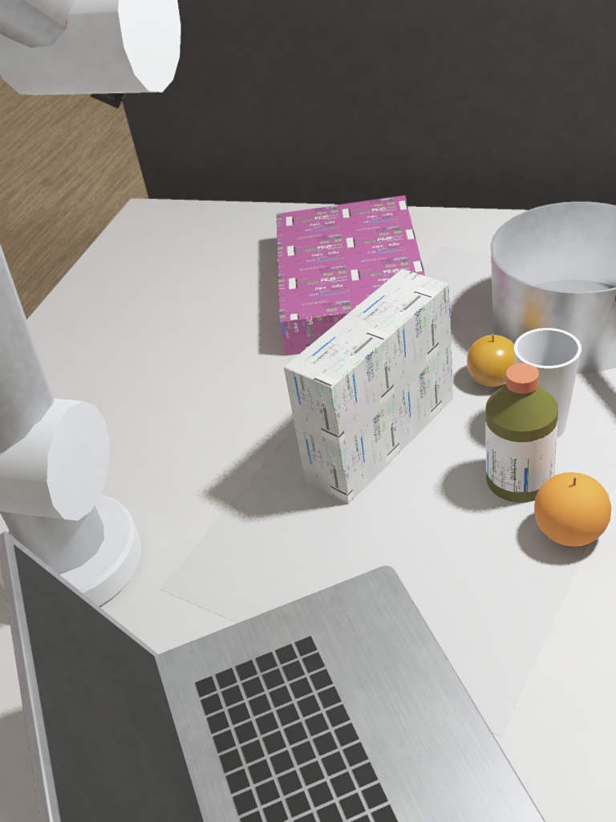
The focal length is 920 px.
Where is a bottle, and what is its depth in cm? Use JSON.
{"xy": [520, 436], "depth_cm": 87.6}
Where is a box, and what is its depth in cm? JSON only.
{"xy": [372, 383], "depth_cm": 91.7}
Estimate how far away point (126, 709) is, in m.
0.701
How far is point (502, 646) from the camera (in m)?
0.812
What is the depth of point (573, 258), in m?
1.189
